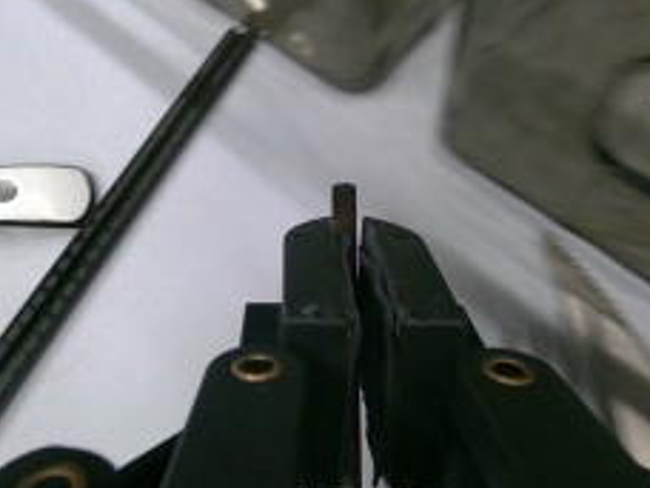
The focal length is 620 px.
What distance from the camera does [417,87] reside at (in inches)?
6.49

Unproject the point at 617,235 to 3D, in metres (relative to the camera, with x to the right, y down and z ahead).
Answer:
(0.062, -0.002, 0.135)

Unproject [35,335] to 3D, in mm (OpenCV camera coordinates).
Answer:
(-69, 22, 145)

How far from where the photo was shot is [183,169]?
16.0cm

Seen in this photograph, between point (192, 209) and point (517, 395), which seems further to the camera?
point (192, 209)

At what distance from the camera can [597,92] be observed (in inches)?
4.27

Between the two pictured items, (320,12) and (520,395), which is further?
(320,12)

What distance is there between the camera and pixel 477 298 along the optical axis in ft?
0.47

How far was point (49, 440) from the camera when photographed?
5.40 inches

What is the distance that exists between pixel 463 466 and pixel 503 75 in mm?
79

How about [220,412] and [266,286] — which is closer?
[220,412]

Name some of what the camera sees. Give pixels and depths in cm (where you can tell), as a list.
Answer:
- blurred metal utensil [617, 343]: 13.8 cm
- thin brown stick [343, 206]

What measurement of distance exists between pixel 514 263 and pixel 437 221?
0.02 meters

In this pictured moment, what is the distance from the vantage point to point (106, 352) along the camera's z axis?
144 millimetres

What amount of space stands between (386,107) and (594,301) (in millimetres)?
69

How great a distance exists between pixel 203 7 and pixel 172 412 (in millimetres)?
115

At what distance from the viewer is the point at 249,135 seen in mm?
163

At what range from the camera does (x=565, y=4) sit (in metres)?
0.10
